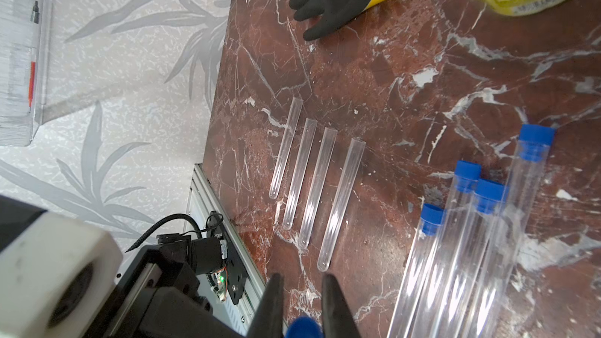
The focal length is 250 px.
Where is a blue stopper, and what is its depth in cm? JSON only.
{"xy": [490, 190], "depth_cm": 16.8}
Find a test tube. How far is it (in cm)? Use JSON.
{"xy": [355, 152], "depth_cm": 26.8}
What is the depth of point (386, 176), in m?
0.244
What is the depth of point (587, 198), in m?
0.143
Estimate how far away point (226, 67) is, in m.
0.603
